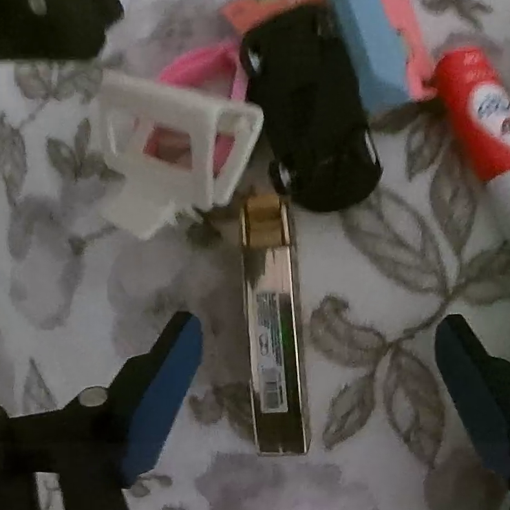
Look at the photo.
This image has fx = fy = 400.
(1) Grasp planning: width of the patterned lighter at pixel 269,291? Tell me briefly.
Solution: Somewhere near 1.5 cm.
